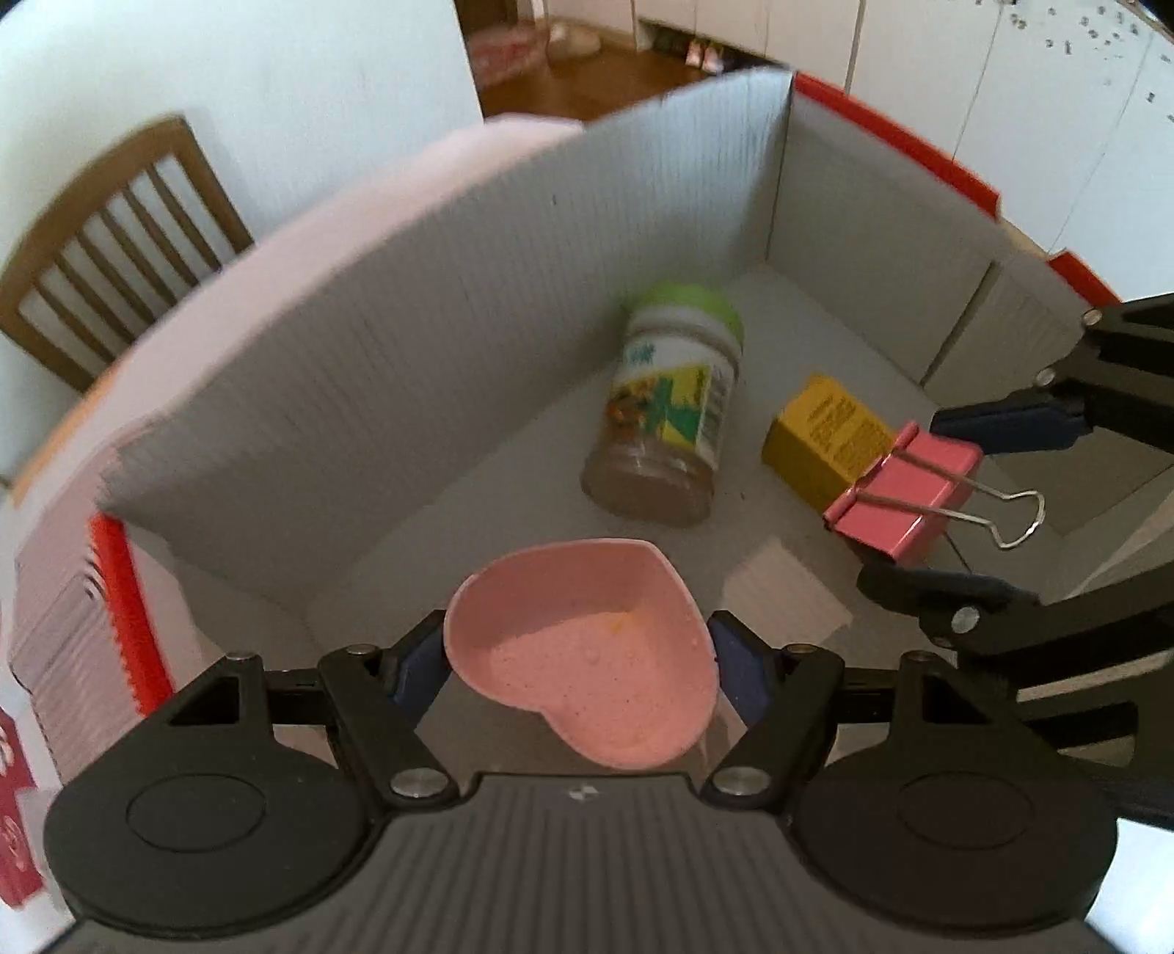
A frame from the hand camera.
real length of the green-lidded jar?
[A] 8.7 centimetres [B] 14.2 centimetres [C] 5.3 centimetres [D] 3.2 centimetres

[A] 8.7 centimetres

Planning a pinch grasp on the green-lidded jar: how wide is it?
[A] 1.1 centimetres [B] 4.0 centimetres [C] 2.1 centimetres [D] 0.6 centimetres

[B] 4.0 centimetres

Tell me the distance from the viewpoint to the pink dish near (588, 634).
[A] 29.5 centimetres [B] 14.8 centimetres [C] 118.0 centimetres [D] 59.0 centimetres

[B] 14.8 centimetres

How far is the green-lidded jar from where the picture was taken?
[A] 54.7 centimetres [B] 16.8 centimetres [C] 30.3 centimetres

[B] 16.8 centimetres

